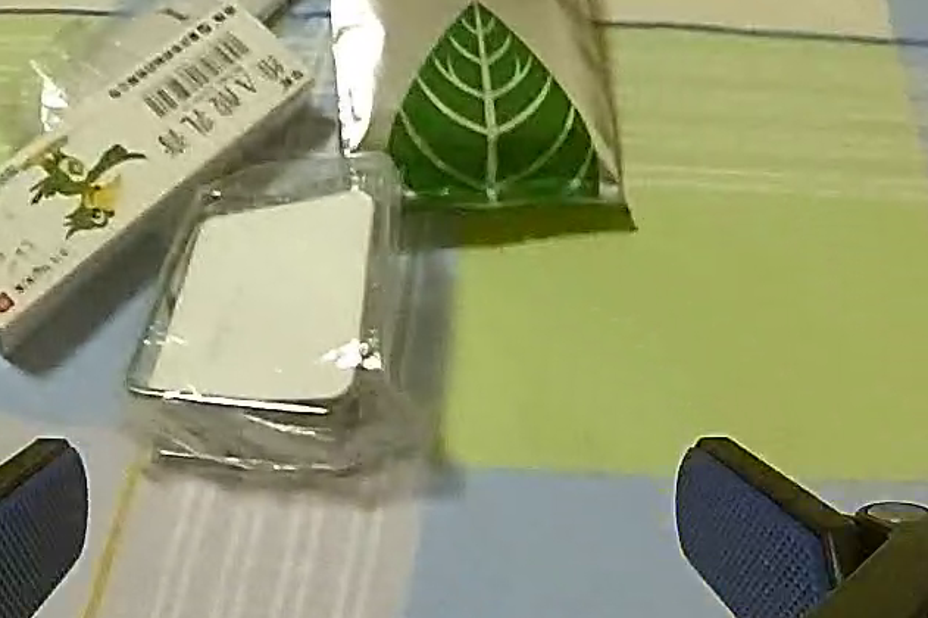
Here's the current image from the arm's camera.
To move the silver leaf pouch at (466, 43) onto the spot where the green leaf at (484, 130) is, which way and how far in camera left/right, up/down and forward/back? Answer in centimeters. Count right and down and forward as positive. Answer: (0.4, 2.6, -0.7)
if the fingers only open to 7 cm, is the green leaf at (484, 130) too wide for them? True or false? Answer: false
